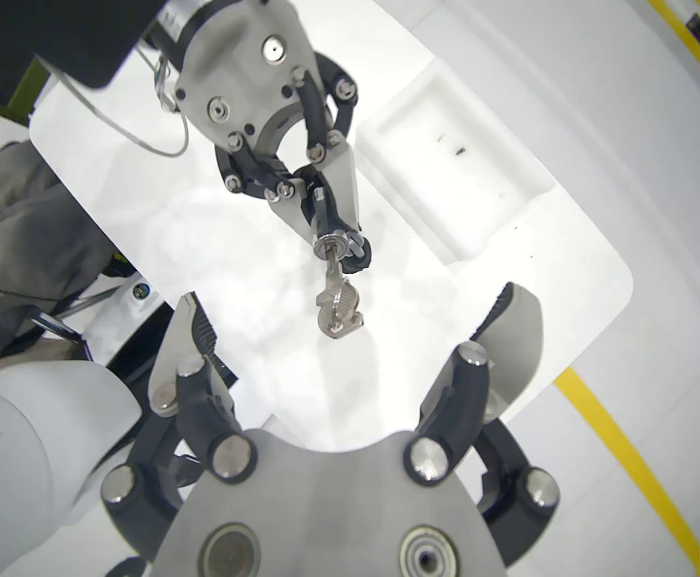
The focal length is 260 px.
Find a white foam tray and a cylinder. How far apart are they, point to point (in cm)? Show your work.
White foam tray: pixel (465, 180), depth ≈ 40.1 cm
Cylinder: pixel (330, 245), depth ≈ 15.2 cm
Difference across the image ≈ 24.1 cm
Depth difference = 40.1 - 15.2 = 24.9 cm
Straight-line distance = √(difference across the image² + depth difference²) = √(24.1² + 24.9²) = 34.7 cm
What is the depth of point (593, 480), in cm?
106.5
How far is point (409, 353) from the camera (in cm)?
43.0
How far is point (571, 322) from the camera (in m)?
0.417
